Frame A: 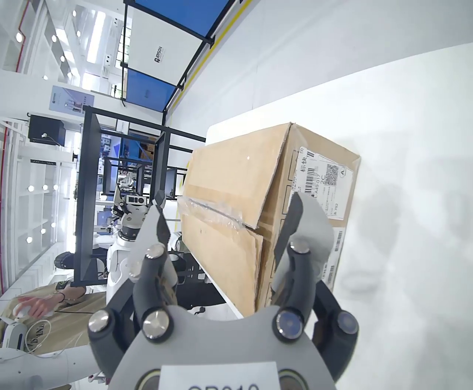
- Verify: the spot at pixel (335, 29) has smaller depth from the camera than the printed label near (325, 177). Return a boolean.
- False
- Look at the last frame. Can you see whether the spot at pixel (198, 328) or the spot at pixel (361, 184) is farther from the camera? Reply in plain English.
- the spot at pixel (361, 184)
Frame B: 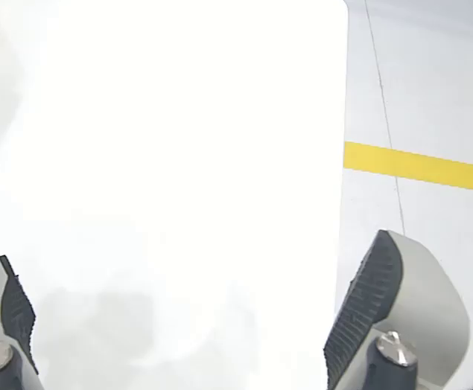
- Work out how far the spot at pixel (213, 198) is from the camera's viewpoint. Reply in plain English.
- I'd say 10.3 inches.
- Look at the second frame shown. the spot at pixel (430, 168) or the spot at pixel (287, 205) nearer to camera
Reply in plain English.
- The spot at pixel (287, 205), I think.
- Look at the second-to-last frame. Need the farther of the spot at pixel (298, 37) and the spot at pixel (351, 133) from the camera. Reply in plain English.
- The more distant is the spot at pixel (298, 37).
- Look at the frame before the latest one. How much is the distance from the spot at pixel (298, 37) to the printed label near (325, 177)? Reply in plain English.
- About 57.8 inches, straight-line.
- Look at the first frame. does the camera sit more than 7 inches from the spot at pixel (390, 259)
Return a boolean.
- True
